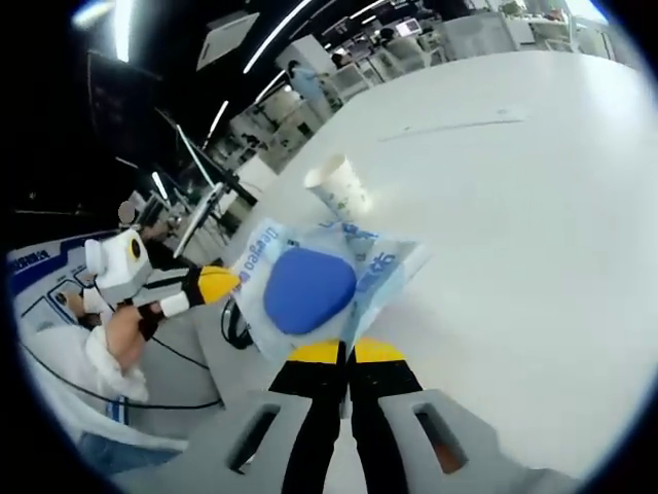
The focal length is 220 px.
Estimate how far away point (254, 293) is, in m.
0.211
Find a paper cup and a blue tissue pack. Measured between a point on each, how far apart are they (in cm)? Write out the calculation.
Paper cup: pixel (334, 182), depth: about 25.9 cm
Blue tissue pack: pixel (312, 283), depth: about 16.3 cm
Difference across the image: about 10.5 cm
Depth difference = 25.9 - 16.3 = 9.6 cm
Distance = sqrt(difference across the image^2 + depth difference^2) = sqrt(10.5^2 + 9.6^2) = 14.2 cm
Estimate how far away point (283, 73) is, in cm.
350.6
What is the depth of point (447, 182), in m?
0.244
